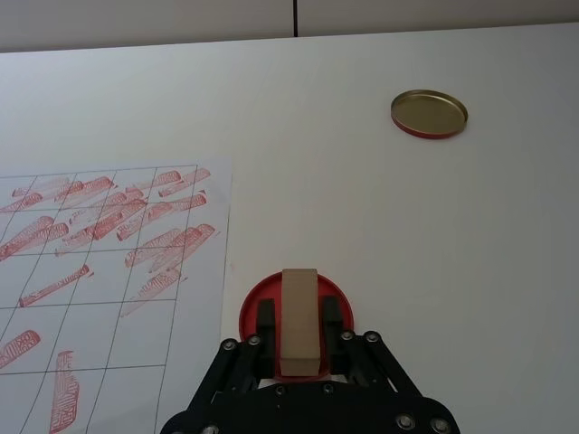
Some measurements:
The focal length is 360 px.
Prompt: Would you say the surface at (508,373) or the paper near (109,271) is farther from the camera?
Response: The paper near (109,271)

Prompt: How far off is the stamp near (300,322) from whoever took this picture in inches?
Response: 6.4 inches

Prompt: Work out how far the surface at (226,137) is from the camera's viewpoint. (Unit: inches)
Response: 12.0 inches

Prompt: how far away is the surface at (291,69) from the camera in this shot
(Unit: inches)
Response: 14.1 inches

Prompt: How far away does the surface at (372,261) sit from the point where this was shot in inches?
Response: 9.1 inches

Prompt: How far off is the surface at (359,167) from whoever took this picture in inches?
Response: 11.1 inches

Prompt: The surface at (291,69) from the paper near (109,271), distance in inches?
Response: 10.0 inches

Prompt: Measure the straight-line distance from the stamp near (300,322) to the surface at (372,261). (Unit: inches)
Response: 3.4 inches

